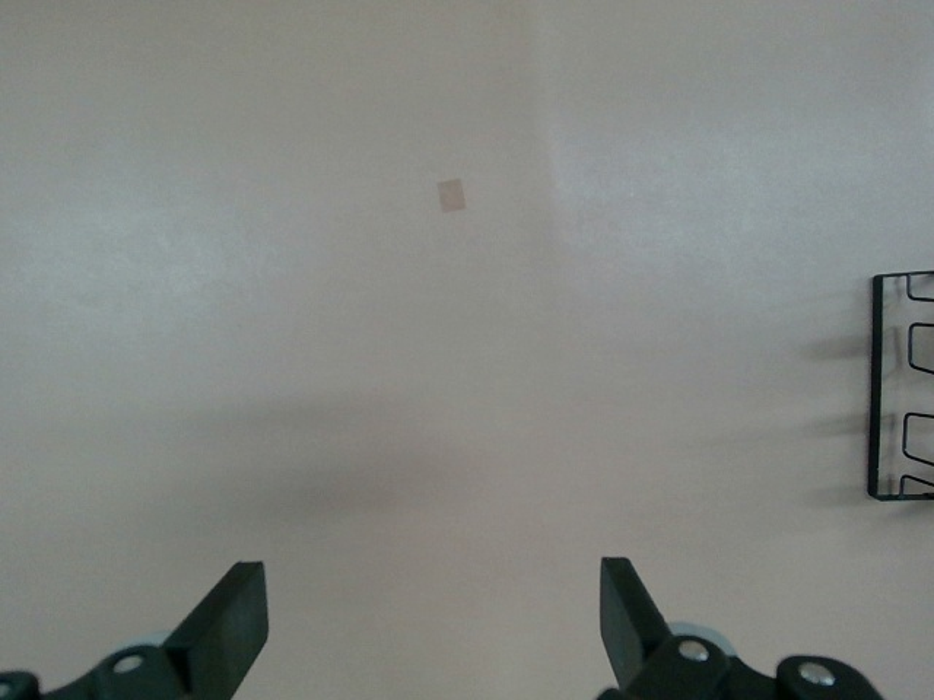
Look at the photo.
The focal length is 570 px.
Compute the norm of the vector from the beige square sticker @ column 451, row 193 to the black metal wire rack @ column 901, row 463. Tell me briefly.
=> roughly 20.8 in
